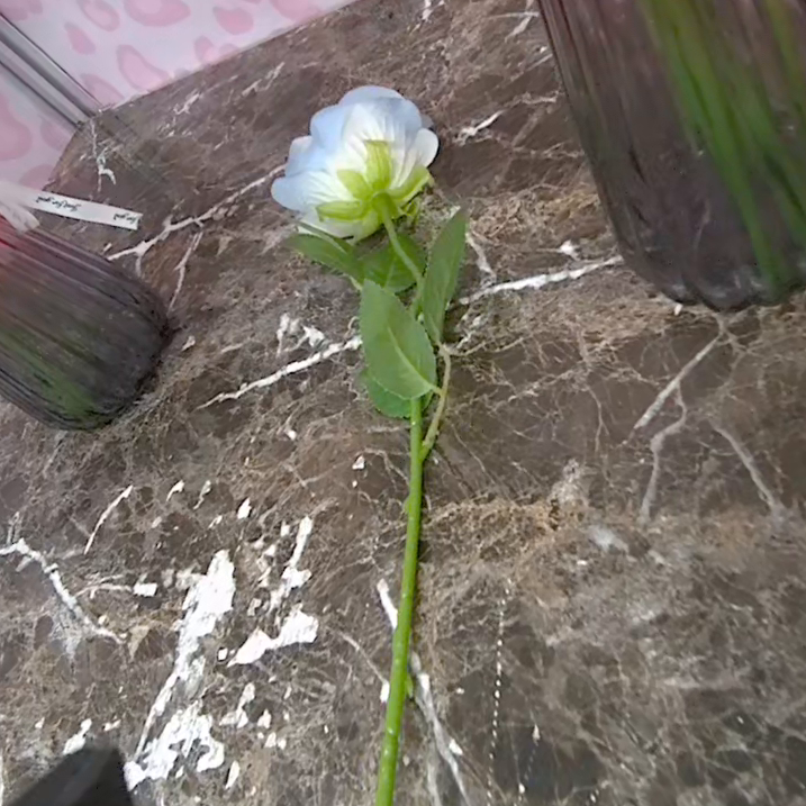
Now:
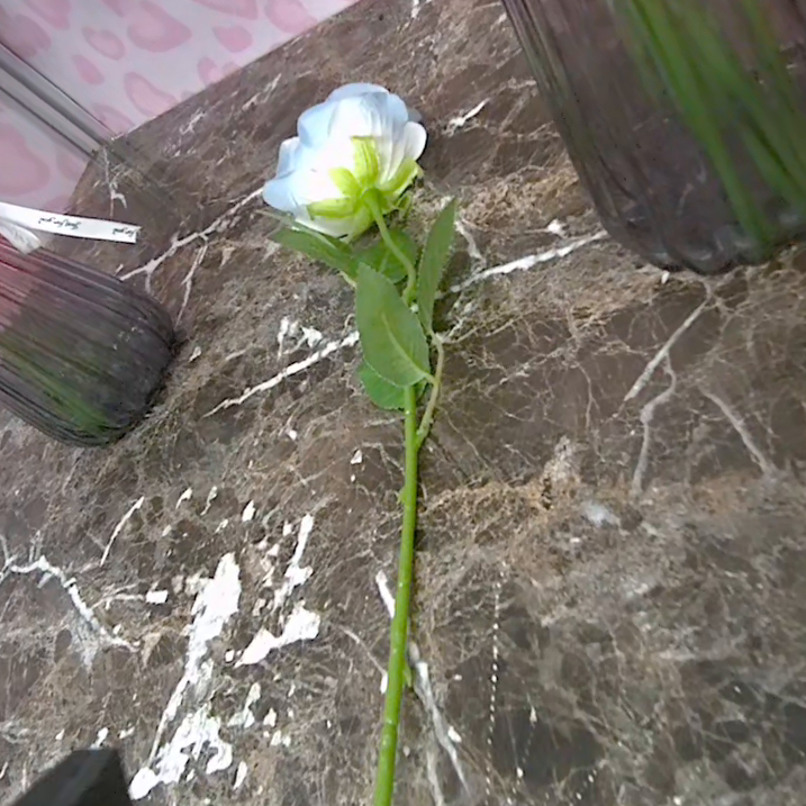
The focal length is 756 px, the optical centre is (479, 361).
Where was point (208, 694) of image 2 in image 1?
[199, 691]
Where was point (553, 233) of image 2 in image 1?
[566, 254]
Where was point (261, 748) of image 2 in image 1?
[254, 749]
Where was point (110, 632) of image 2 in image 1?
[95, 622]
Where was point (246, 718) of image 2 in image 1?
[239, 718]
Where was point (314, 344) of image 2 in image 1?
[315, 344]
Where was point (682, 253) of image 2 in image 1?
[699, 288]
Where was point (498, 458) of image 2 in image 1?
[505, 475]
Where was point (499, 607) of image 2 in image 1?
[504, 624]
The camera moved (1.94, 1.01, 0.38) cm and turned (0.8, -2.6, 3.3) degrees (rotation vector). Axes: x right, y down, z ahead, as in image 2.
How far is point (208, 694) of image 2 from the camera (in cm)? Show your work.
In image 1: (199, 691)
Lens distortion: small, but non-square pixels can throw off triangulation
Estimated depth ≈ 33.7 cm
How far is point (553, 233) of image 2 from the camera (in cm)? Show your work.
In image 1: (566, 254)
Lens distortion: small, but non-square pixels can throw off triangulation
Estimated depth ≈ 34.0 cm
